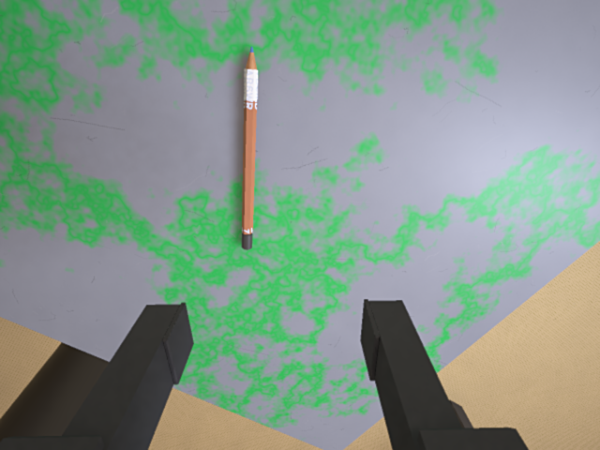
Identify whichever of pixel x=330, y=181 and pixel x=206, y=67 lies farther from the camera.
Answer:
pixel x=330, y=181
Compute the depth of the pencil at x=248, y=149 in camera coordinates. (in centimeters) Number only.
Answer:
20.4
What distance separates pixel x=330, y=181 from the pencil at x=248, y=149 in centimeters? Number only.
Answer:
6.0
depth of pixel x=346, y=265
(in centimeters) Number only.
Answer:
25.4
i need the depth for pixel x=536, y=235
(in centimeters) Number only.
Answer:
25.4
Need depth of pixel x=495, y=269 from the camera. (in centimeters) Number only.
Answer:
26.5
between pixel x=182, y=288 and pixel x=248, y=77 which is further from camera
Answer:
pixel x=182, y=288
